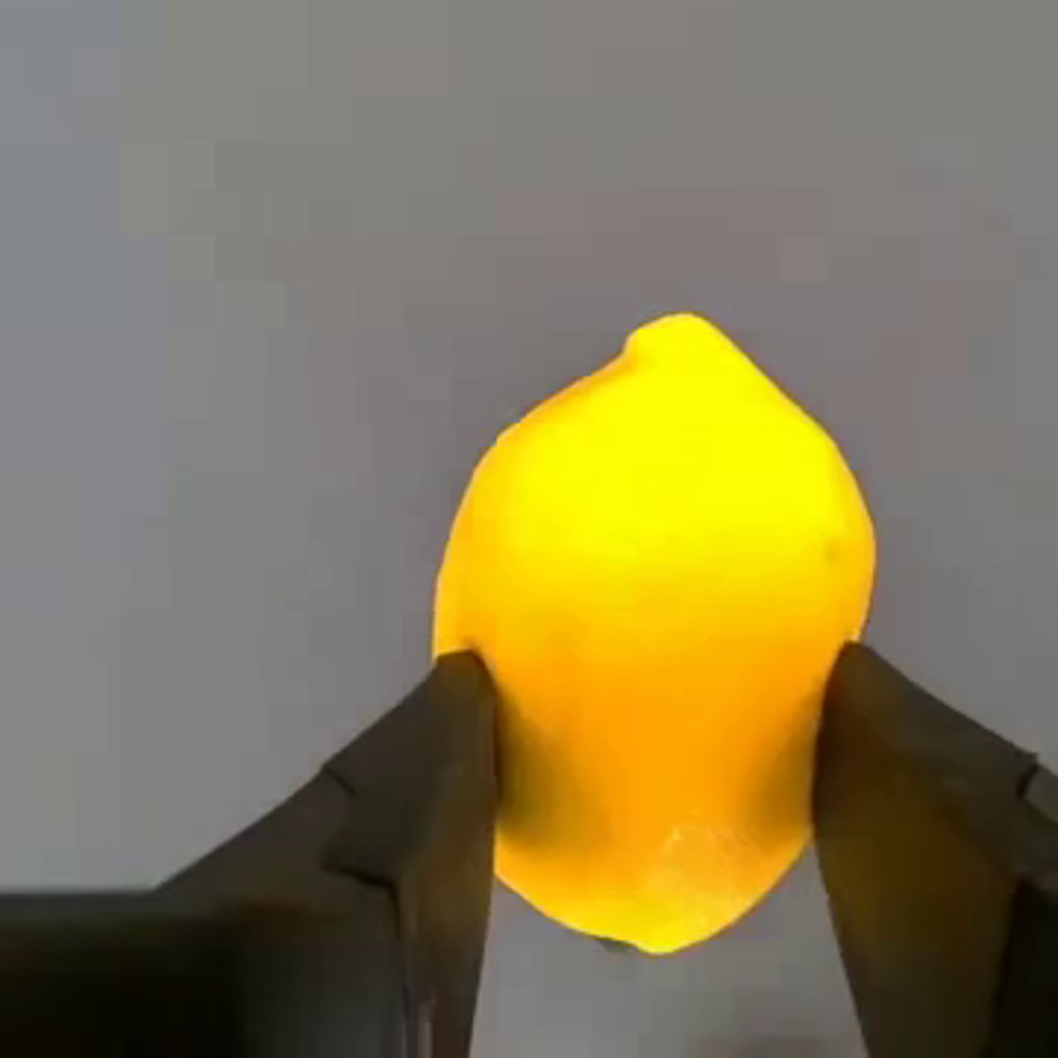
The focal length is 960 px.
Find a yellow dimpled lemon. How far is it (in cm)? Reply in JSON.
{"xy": [656, 568], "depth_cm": 8.9}
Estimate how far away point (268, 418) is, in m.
0.156
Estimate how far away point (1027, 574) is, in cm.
15.5
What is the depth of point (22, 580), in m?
0.162
